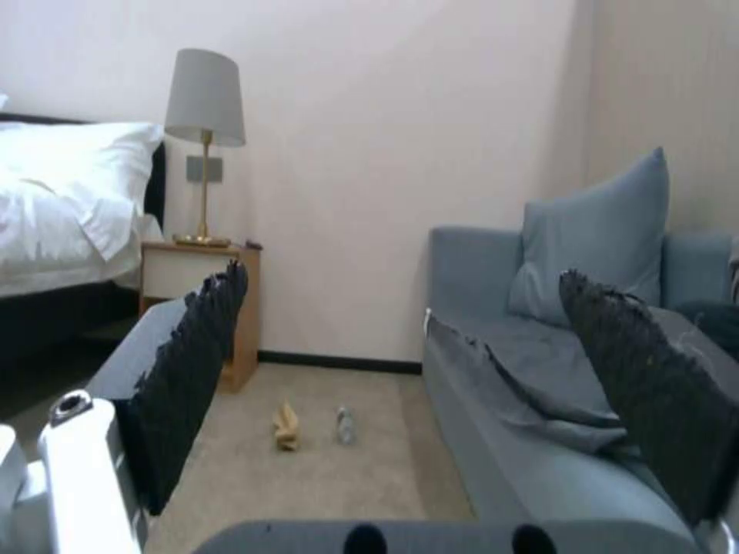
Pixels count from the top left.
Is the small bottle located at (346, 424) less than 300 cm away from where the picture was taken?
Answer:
yes
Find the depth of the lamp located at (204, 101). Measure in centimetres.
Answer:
About 147 cm.
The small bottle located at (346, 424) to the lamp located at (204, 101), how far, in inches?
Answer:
It comes to 42 in.
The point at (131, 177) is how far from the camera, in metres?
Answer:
Looks like 1.63 m.
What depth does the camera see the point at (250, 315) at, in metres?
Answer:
Around 1.71 m.
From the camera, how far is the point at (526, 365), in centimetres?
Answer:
83 cm from the camera.
